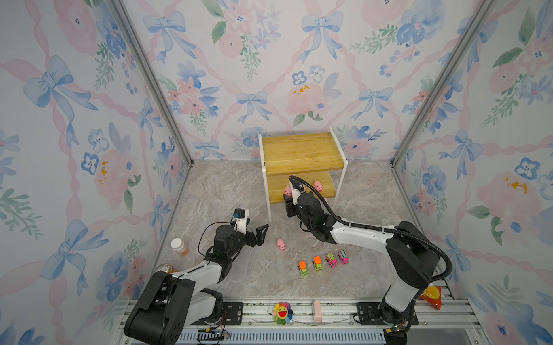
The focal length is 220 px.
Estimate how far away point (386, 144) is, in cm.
116.5
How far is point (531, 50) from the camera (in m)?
0.583
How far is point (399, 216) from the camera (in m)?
1.003
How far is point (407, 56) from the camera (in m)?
0.839
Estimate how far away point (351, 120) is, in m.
1.055
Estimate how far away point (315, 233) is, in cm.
67.1
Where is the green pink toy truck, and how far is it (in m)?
(332, 260), 0.848 m
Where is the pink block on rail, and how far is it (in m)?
(317, 304), 0.751 m
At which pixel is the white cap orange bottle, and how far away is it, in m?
(177, 244), 0.836 m
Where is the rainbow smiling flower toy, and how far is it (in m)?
(282, 312), 0.749 m
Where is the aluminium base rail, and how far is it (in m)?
(266, 322), 0.744 m
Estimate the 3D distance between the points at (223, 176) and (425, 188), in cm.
100.7
